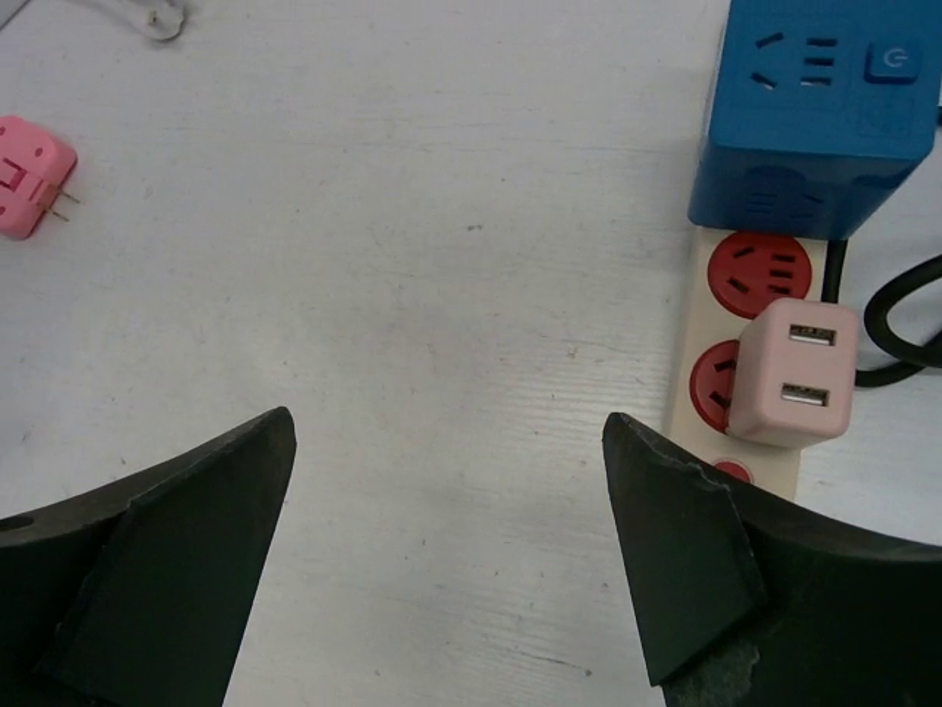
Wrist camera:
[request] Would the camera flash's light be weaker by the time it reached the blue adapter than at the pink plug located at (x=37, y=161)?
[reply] no
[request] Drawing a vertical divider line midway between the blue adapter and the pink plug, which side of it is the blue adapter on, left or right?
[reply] right
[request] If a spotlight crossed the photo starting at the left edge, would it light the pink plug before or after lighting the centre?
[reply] before
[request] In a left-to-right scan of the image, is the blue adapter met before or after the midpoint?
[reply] after
